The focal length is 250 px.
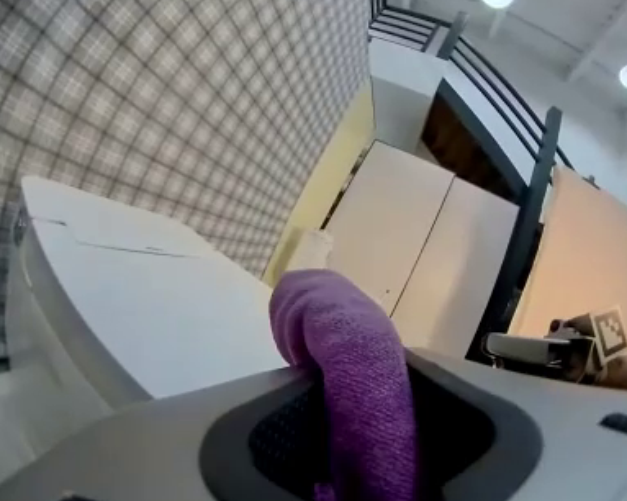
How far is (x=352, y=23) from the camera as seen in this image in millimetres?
940

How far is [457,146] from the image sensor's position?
9.007 feet

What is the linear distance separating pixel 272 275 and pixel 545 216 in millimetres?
1911

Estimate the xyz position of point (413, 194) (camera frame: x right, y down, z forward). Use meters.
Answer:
(0.920, -0.530, 2.117)

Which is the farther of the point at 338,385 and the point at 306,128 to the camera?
the point at 306,128

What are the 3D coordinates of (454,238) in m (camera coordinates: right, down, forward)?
(1.255, -0.103, 1.964)

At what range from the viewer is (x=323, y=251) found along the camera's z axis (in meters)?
1.598

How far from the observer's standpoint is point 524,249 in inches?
72.61

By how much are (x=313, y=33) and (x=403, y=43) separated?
103.87 inches

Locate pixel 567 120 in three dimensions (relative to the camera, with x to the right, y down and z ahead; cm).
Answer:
(429.4, -228.8, 251.7)

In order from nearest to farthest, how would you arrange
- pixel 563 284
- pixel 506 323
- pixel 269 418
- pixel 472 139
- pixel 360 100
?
pixel 269 418, pixel 563 284, pixel 360 100, pixel 506 323, pixel 472 139

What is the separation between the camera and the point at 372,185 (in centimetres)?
221.3

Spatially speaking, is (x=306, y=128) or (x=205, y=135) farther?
(x=306, y=128)

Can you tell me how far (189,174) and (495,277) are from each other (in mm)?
2340

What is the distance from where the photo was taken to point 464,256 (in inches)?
75.58

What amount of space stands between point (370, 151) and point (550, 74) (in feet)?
14.903

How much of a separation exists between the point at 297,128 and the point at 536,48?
19.160ft

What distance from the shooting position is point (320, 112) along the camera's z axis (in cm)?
118.4

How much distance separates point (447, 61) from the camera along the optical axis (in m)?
2.179

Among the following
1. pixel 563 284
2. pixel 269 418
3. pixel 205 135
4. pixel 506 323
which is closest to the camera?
pixel 269 418

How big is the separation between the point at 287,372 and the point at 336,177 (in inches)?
75.74

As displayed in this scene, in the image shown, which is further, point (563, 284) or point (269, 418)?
point (563, 284)

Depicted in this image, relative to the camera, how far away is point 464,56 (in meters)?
2.217
